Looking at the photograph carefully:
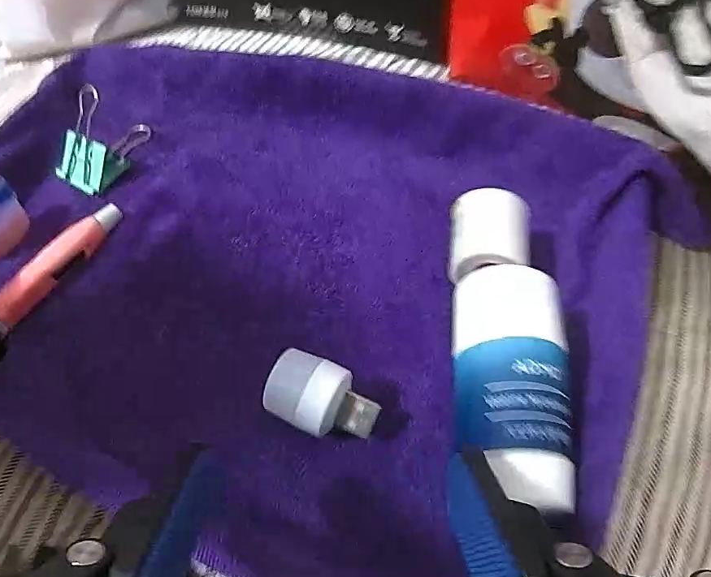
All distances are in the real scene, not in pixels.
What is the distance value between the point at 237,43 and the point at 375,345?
0.858 ft

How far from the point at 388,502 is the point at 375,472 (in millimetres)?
11

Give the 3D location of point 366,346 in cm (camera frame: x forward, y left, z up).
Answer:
(17.6, -0.4, -2.0)

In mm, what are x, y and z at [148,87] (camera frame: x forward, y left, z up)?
(260, 120, 121)

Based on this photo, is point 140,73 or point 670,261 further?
point 140,73

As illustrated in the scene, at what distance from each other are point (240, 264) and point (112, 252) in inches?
2.51

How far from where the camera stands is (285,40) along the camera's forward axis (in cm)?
31.8

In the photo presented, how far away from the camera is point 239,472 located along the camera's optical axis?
15.2 cm

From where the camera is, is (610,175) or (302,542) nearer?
(302,542)

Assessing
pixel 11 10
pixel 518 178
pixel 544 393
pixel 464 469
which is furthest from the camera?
pixel 11 10

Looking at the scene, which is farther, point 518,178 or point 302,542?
point 518,178

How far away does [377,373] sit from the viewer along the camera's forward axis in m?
0.170

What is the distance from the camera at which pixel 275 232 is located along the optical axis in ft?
0.684

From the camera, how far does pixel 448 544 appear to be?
136mm

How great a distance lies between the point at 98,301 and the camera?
0.634 feet

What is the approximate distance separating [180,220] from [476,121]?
0.141 m

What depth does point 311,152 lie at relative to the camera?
23.6 centimetres

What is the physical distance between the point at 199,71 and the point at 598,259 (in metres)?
0.220

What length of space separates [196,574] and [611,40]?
11.27 inches

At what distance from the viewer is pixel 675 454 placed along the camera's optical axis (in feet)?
0.502

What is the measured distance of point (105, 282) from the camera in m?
0.199

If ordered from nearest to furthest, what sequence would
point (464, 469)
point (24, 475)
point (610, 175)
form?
point (464, 469)
point (24, 475)
point (610, 175)

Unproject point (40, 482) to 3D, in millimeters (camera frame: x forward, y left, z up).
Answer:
(153, 120, -72)
